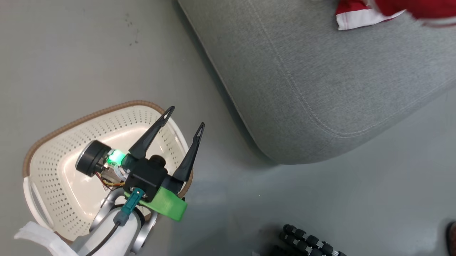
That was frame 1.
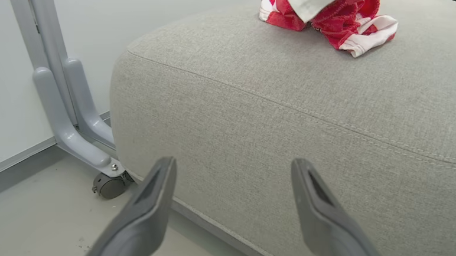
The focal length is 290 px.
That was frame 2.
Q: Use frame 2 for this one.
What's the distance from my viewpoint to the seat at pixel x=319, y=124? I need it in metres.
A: Approximately 0.302 metres.
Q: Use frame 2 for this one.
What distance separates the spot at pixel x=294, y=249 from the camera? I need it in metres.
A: Approximately 0.352 metres.
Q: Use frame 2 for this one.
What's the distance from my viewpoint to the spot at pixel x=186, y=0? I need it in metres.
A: Approximately 0.868 metres.
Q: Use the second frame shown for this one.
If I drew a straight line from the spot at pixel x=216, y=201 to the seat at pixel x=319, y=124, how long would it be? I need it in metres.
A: Approximately 0.184 metres.
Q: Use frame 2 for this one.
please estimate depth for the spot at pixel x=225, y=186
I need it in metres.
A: Approximately 0.375 metres.
